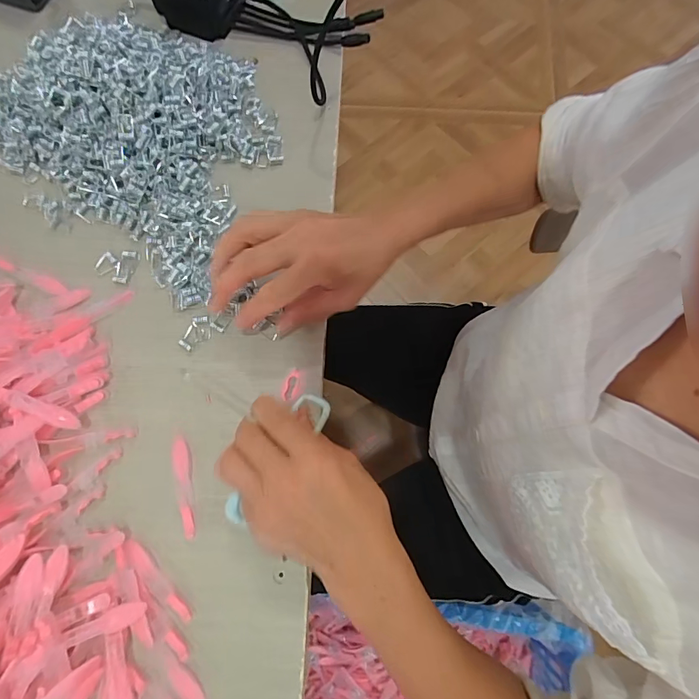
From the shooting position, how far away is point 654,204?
0.752 ft

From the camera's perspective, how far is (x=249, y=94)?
0.426m

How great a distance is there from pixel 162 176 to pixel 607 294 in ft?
1.268

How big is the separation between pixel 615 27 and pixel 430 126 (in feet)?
2.333

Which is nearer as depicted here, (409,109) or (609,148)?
(609,148)

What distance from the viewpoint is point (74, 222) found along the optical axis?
397 millimetres

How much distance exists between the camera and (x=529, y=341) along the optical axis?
0.306 m

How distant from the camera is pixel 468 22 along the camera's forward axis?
1.399 m

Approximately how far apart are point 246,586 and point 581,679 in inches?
9.49

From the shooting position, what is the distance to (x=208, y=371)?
35.8 centimetres

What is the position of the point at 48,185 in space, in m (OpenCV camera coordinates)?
(-0.297, -0.162, 0.406)

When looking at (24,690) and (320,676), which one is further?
(320,676)

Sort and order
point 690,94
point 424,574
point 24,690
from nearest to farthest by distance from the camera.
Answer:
point 690,94, point 24,690, point 424,574

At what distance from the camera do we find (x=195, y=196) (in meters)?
0.393

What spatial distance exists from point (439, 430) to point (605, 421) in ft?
0.912

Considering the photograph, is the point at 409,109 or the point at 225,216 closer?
the point at 225,216

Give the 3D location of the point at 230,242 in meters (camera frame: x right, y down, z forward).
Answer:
(-0.089, -0.080, 0.307)

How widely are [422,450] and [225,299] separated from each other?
415 mm

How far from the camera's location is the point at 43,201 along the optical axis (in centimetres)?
39.9

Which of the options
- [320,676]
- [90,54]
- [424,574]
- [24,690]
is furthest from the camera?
[320,676]

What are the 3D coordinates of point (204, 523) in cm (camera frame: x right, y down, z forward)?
(-11.5, 13.8, 32.5)

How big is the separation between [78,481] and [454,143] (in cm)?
131.5

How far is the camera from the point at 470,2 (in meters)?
1.403
